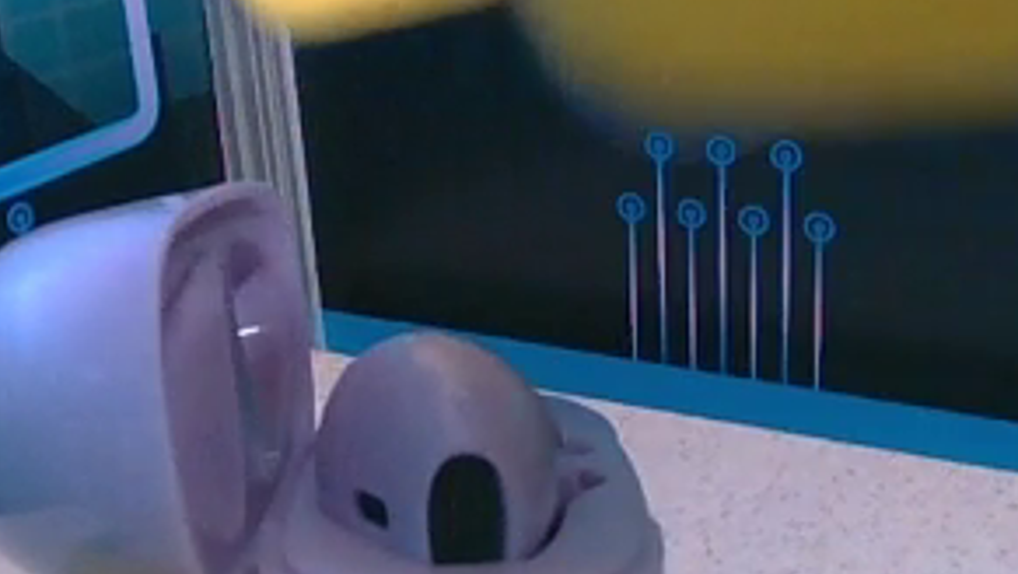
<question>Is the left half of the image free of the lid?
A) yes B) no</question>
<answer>B</answer>
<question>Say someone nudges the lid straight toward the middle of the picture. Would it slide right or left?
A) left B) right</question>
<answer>B</answer>
